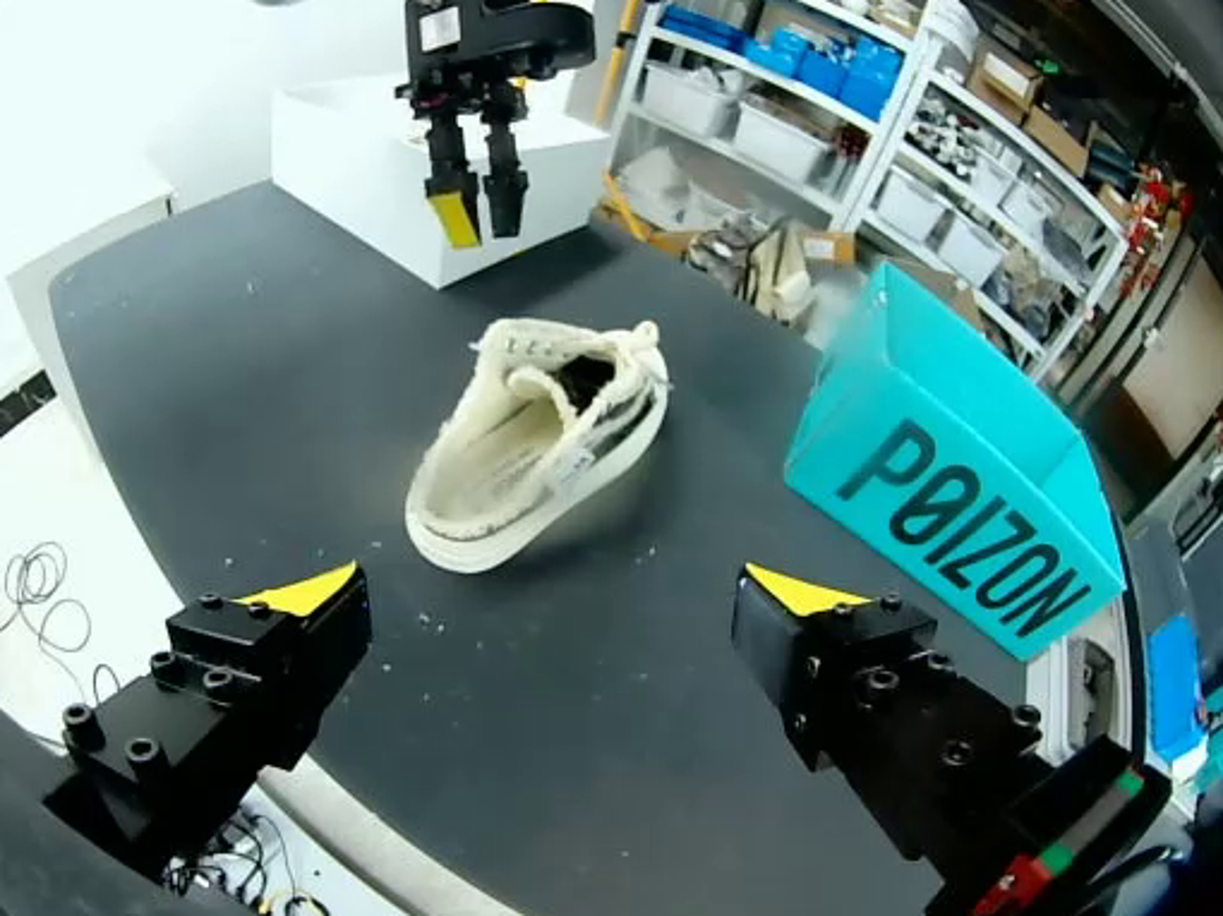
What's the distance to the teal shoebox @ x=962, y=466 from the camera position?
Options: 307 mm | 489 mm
307 mm
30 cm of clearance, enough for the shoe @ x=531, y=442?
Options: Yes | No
Yes
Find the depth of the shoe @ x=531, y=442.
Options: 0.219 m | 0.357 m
0.357 m
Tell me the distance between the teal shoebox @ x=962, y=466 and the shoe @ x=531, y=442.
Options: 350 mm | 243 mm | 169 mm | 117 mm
350 mm
